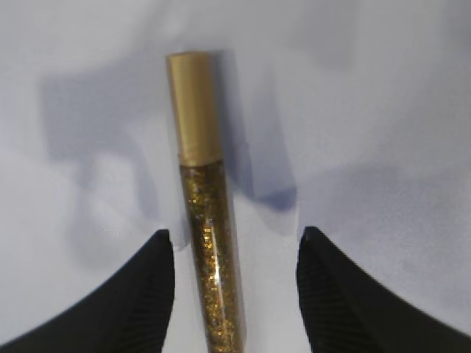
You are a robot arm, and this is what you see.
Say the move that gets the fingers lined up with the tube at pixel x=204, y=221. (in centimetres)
0.9 centimetres left and 0.9 centimetres up
